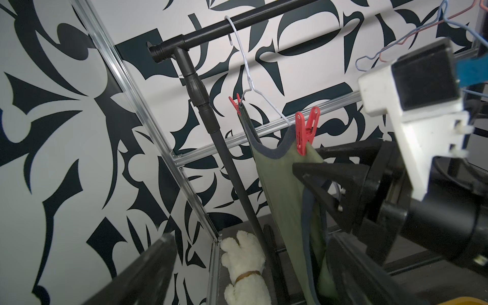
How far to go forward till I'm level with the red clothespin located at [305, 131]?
approx. 12.0 cm
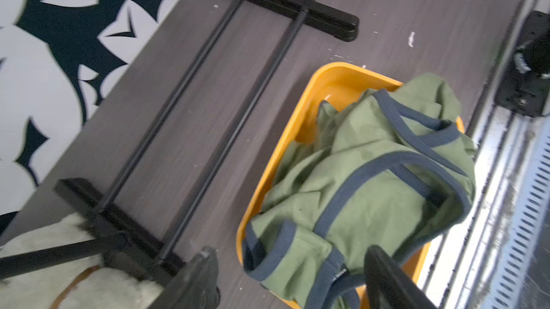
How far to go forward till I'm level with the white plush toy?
approx. 12.8 cm
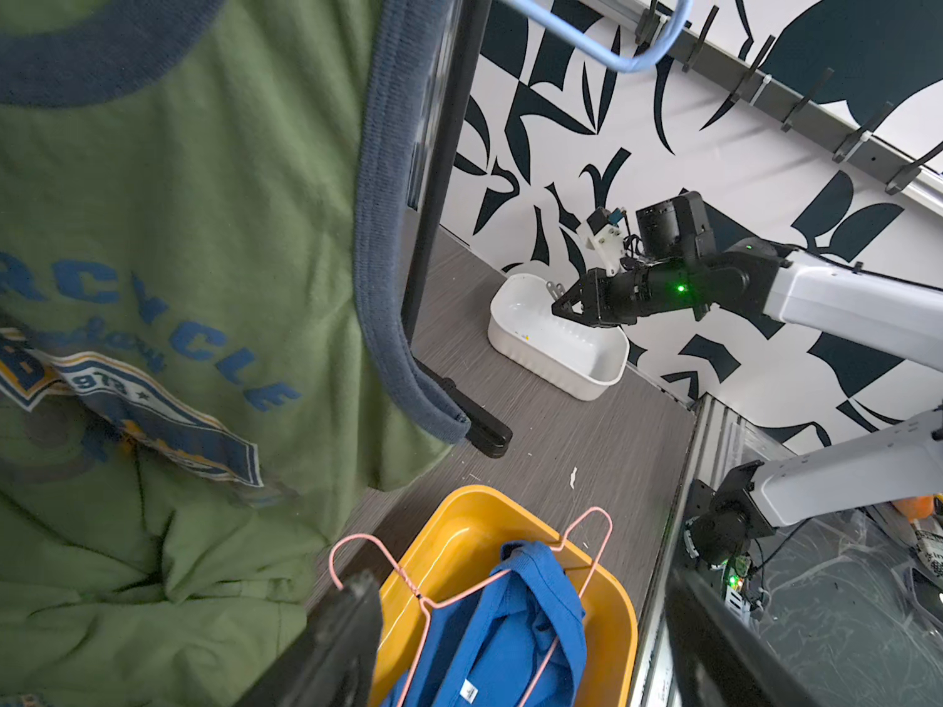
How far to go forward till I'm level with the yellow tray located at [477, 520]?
approx. 31.1 cm
